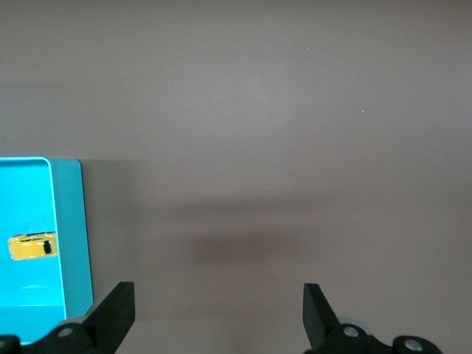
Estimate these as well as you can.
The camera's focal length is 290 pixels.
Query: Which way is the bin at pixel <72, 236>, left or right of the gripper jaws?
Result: Left!
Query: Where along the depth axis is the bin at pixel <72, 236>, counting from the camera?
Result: 49.9 cm from the camera.
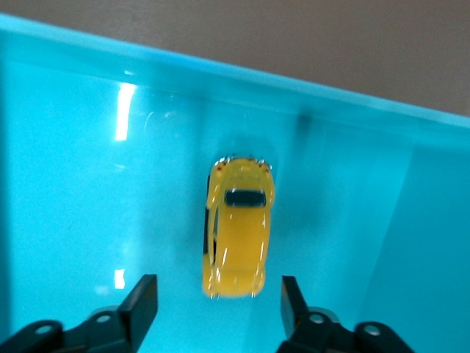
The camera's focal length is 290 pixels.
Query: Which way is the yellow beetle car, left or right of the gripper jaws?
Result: Right!
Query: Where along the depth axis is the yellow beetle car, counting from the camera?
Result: 17.4 cm from the camera.
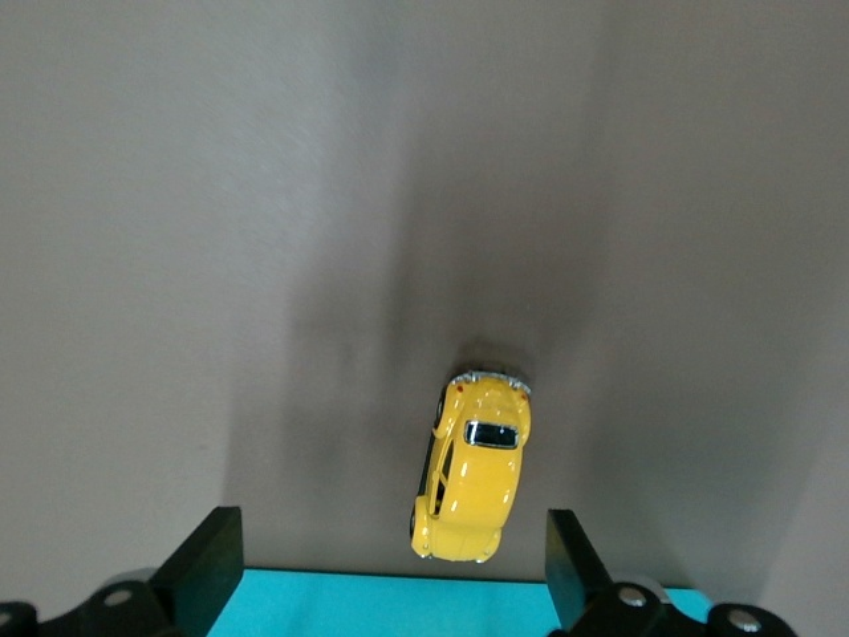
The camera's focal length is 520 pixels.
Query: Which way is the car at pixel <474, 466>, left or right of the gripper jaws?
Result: Right!
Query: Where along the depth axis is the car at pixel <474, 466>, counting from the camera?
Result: 23.5 cm from the camera.
